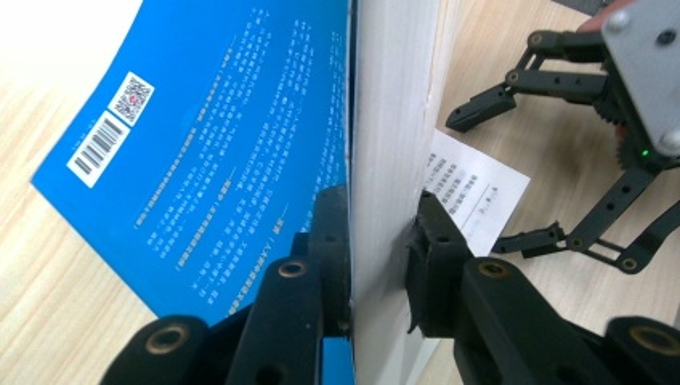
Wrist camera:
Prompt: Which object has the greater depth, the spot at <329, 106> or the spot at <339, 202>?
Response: The spot at <329, 106>.

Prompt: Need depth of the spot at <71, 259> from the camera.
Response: 22.8 centimetres.

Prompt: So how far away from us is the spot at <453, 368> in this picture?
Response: 21.2 centimetres.

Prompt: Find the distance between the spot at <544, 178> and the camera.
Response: 23.6 centimetres.

